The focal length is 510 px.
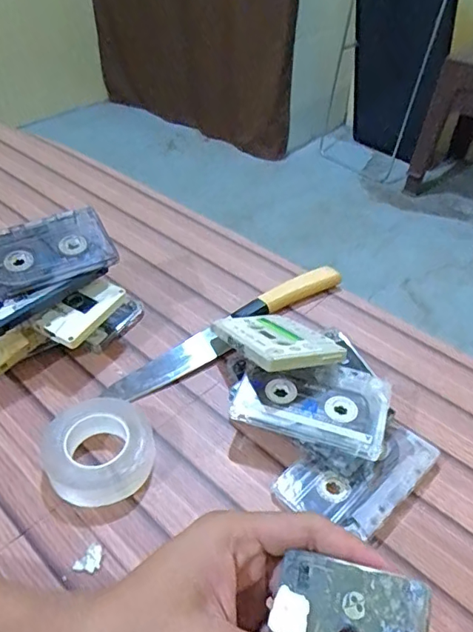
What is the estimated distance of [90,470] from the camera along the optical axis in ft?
1.03

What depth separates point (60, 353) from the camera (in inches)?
16.05

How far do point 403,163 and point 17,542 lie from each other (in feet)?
7.36

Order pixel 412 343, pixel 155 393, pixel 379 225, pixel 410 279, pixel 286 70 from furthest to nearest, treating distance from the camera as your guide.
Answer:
1. pixel 286 70
2. pixel 379 225
3. pixel 410 279
4. pixel 412 343
5. pixel 155 393

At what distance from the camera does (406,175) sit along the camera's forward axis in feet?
7.26

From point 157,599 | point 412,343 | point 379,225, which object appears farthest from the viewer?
point 379,225

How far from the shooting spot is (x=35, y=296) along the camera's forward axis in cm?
37.7

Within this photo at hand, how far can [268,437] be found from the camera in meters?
0.35

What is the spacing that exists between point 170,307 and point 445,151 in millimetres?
2121

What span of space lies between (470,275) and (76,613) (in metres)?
1.77

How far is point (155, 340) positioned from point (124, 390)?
65 mm

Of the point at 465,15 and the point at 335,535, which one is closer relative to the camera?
the point at 335,535

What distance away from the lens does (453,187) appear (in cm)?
224.6

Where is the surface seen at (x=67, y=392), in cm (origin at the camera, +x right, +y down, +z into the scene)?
(-12.9, 5.8, 38.6)

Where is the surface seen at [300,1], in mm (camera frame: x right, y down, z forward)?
(256, -1264, 2083)

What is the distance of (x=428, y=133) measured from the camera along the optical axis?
83.48 inches

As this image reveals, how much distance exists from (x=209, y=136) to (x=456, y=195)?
1181 millimetres

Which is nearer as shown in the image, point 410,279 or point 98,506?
point 98,506

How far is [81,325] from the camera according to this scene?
38.8cm

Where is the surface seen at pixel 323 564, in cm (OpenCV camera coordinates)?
(3.8, 10.9, 22.0)

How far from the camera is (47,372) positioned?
0.40m

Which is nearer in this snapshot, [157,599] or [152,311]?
[157,599]

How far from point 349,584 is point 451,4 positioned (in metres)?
2.17
